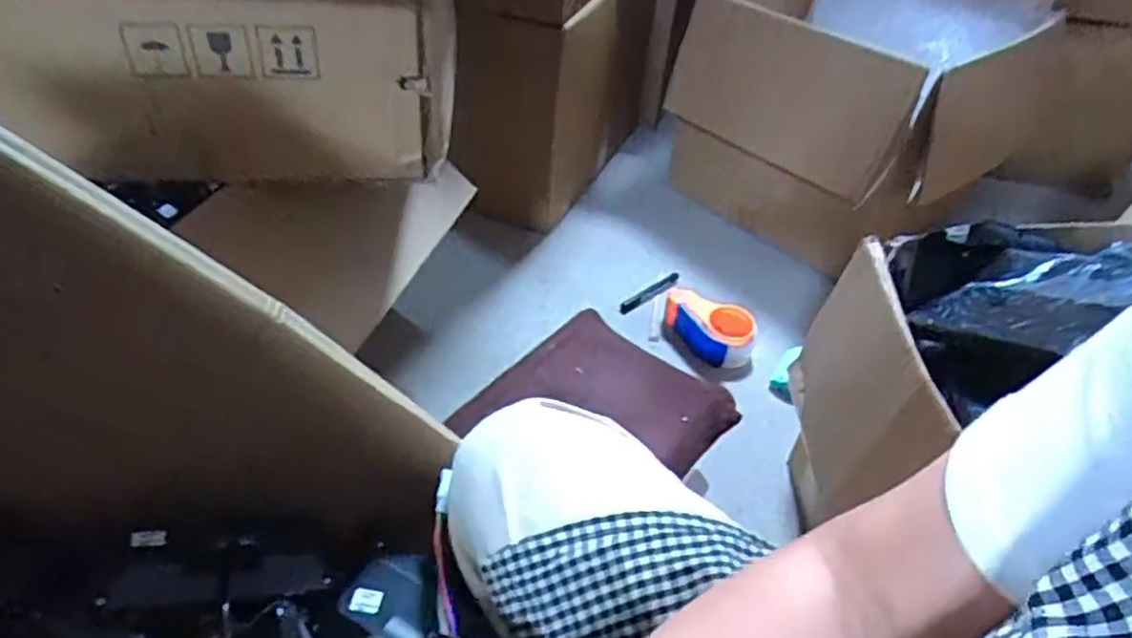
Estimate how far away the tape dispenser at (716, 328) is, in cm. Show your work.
Opposite edges: (664, 316), (754, 345)
Real size ≈ 16.5 cm
Size in the image = √((754 − 664)² + (345 − 316)²) = 95 px
Focal length ≈ 730 px
Depth = focal length × real size / size in the image = 730 × 16.5 / 95 = 126.8 cm
